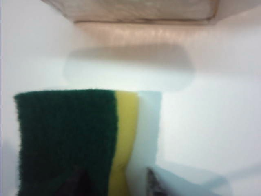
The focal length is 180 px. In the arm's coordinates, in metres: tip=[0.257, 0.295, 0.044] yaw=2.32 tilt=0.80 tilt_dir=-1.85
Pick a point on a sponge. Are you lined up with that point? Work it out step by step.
Sponge: pixel (70, 139)
Going straight down, the gripper lands at: (115, 169)
Error right in the picture ≈ -0.021 m
Error up in the picture ≈ 0.016 m
Picture right, in the arm's axes = (cos(yaw), sin(yaw)) = (cos(2.32), sin(2.32)) = (-0.681, 0.732)
Picture up, in the arm's axes = (-sin(yaw), cos(yaw)) = (-0.732, -0.681)
Move = error right × picture right + error up × picture up = -0.021 × (-0.681, 0.732) + 0.016 × (-0.732, -0.681) = (0.003, -0.026) m
Target = tip + move = (0.257, 0.295) + (0.003, -0.026) = (0.260, 0.269) m
Distance to move = √(0.003² + (-0.026)²) = 0.026 m
Lined up (within 0.02 m)? 0.026 ≥ 0.02, so no
